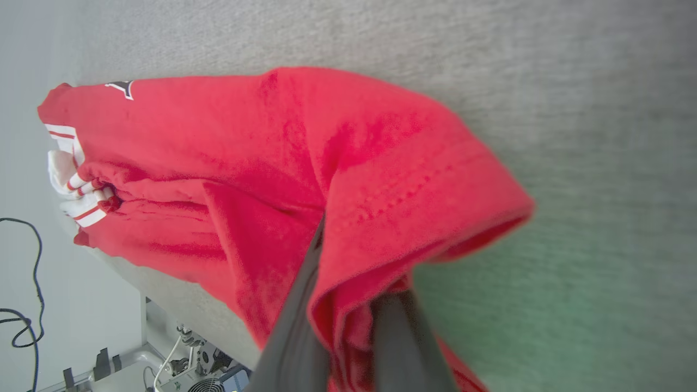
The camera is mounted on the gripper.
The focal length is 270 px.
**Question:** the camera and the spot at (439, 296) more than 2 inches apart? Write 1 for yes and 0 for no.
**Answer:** 1

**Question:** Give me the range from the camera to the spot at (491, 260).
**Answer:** approx. 3.3 inches

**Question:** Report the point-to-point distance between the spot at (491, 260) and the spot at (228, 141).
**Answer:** approx. 5.0 inches

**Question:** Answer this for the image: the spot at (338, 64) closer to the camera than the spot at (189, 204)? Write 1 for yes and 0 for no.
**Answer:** 1

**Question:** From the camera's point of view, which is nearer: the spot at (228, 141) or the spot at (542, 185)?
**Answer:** the spot at (542, 185)

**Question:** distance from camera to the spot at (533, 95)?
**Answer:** approx. 2.8 inches

